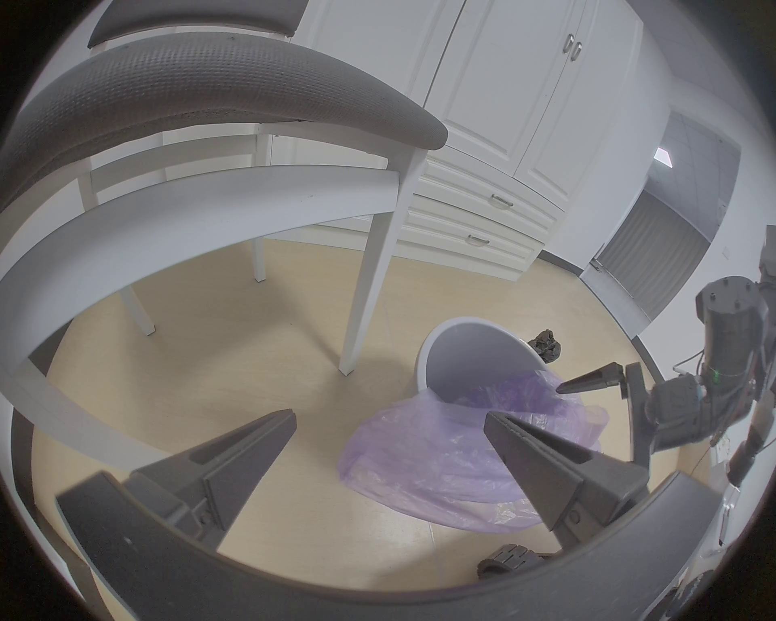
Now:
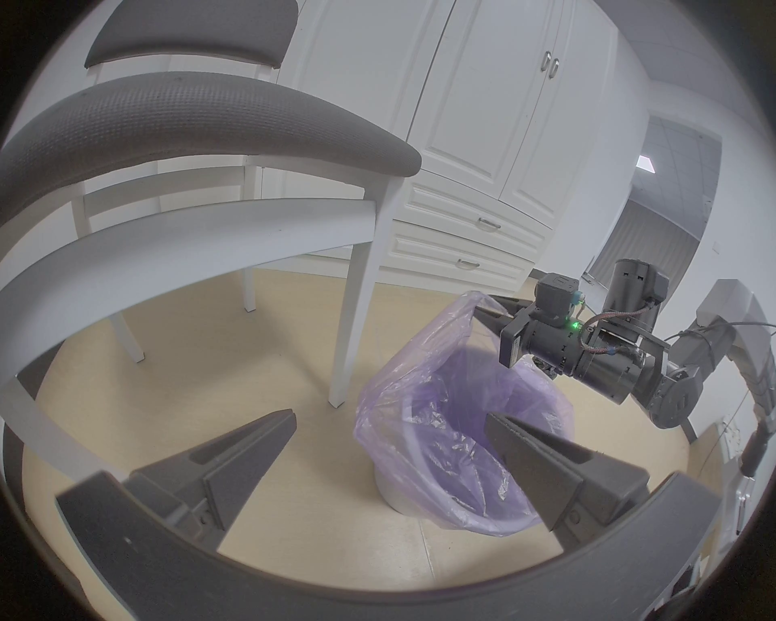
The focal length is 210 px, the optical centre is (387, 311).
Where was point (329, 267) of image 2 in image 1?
[339, 237]
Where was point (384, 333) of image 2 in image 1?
[392, 305]
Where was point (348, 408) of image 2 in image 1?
[357, 377]
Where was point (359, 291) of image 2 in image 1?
[377, 260]
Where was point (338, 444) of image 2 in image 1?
[347, 411]
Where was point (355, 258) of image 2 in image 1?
[375, 229]
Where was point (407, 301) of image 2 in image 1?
[416, 275]
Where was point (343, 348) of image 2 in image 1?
[357, 317]
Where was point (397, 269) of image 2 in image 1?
[406, 242]
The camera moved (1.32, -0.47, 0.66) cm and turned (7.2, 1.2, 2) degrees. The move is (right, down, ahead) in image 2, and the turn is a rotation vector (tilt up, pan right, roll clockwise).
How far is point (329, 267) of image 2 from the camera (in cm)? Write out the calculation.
Match in image 1: (339, 237)
Lens distortion: small
With the camera's turn undone = (339, 237) rotated by (-7.2, -1.2, -2) degrees = (334, 267)
Parallax in x = 334 - 329 = 5 px, too small to triangulate
Depth by eye ≈ 76.1 cm
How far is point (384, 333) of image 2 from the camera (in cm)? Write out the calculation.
Match in image 1: (392, 305)
Lens distortion: small
With the camera's turn undone = (392, 305) rotated by (-7.2, -1.2, -2) degrees = (388, 331)
Parallax in x = 388 - 384 = 4 px, too small to triangulate
Depth by eye ≈ 62.1 cm
